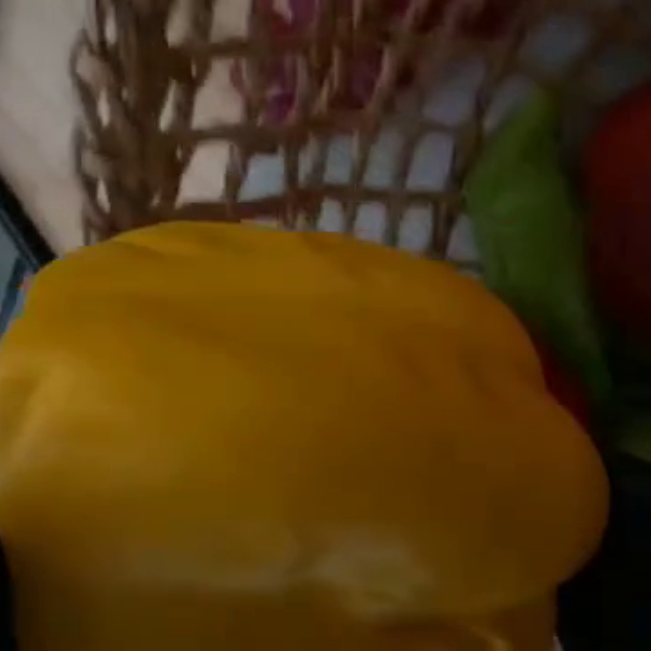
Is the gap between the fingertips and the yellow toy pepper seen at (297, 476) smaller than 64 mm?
yes
